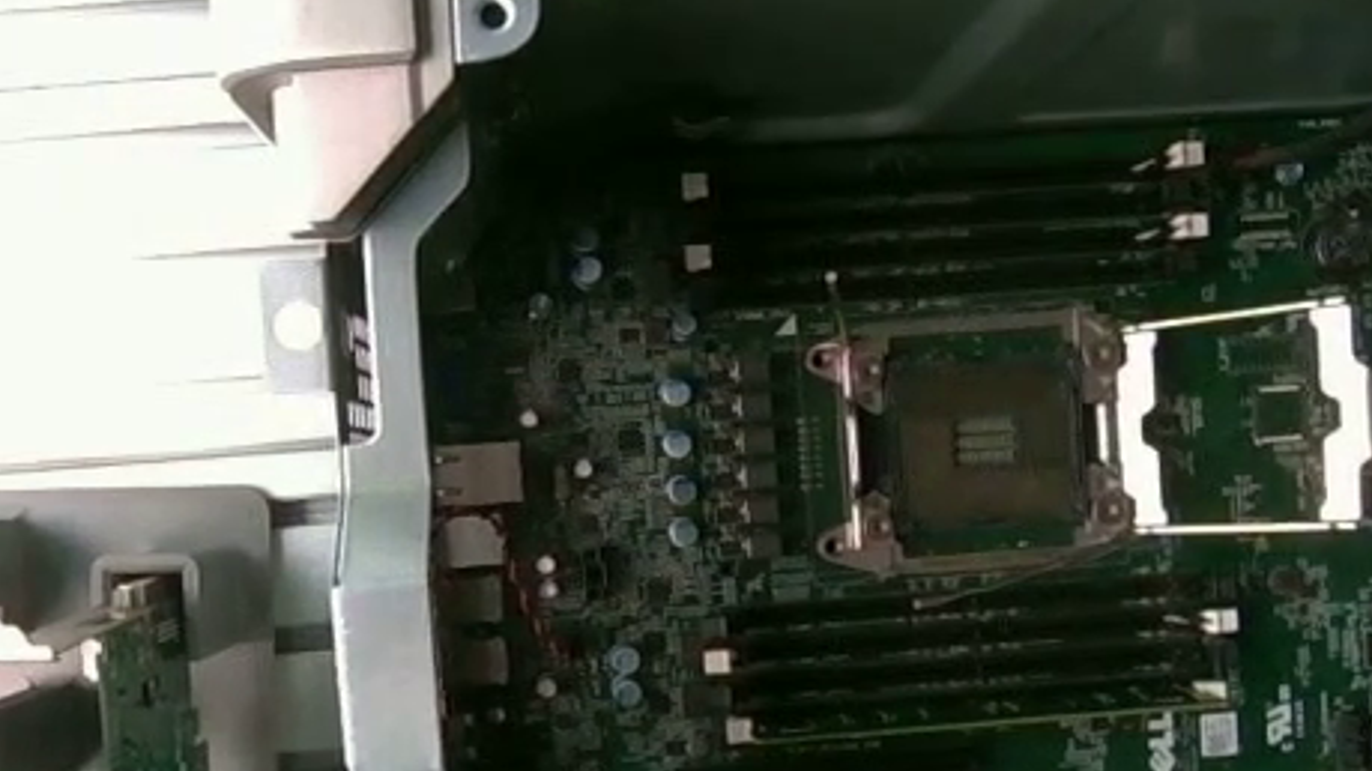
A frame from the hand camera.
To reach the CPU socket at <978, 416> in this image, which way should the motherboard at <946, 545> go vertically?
Up
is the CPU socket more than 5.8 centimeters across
Yes
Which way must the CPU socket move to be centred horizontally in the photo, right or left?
Left
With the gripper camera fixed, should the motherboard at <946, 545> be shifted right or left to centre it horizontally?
Left
